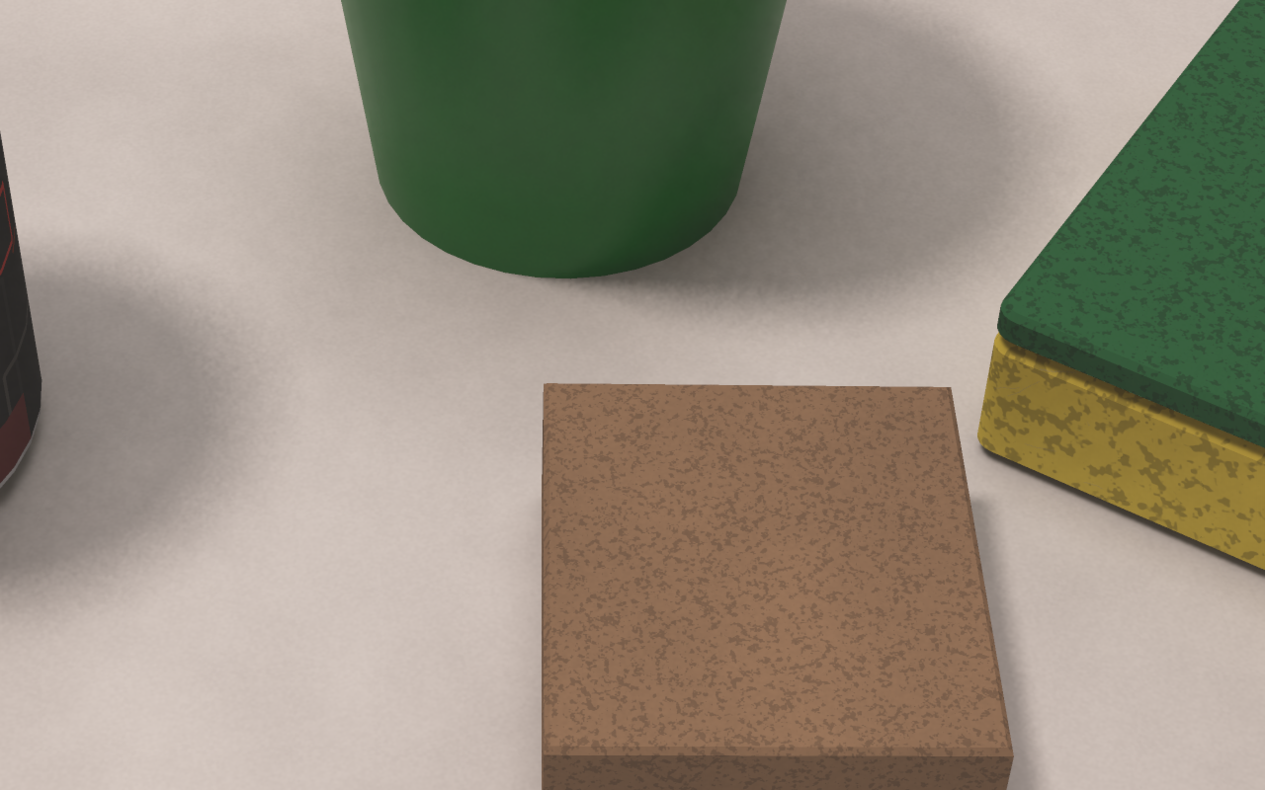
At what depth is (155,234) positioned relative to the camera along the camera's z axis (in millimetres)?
431

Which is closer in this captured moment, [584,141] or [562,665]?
[562,665]

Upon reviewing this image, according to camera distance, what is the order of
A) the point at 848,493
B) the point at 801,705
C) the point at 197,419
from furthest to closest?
the point at 197,419, the point at 848,493, the point at 801,705

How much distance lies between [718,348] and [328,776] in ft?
0.35

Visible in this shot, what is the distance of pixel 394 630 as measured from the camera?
0.37 m

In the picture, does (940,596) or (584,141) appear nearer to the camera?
(940,596)

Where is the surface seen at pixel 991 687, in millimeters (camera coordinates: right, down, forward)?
(47, 38, 333)

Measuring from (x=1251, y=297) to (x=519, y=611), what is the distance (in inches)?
4.70

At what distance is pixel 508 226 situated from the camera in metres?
0.42

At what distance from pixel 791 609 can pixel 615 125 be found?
95mm

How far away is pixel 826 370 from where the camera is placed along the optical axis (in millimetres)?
413

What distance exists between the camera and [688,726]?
327 millimetres

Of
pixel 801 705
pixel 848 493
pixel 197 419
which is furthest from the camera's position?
pixel 197 419

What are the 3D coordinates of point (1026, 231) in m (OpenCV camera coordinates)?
(0.068, -0.028, 0.440)

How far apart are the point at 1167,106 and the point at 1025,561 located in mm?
85

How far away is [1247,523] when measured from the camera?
378 mm

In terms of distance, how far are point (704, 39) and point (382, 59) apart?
52 mm

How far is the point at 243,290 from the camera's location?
422mm

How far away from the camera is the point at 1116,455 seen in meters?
0.38

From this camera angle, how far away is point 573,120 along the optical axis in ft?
1.31

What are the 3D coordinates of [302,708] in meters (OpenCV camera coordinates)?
(-0.046, 0.044, 0.358)

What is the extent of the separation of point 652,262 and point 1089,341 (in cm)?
8.5

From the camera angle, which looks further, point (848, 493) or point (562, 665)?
point (848, 493)
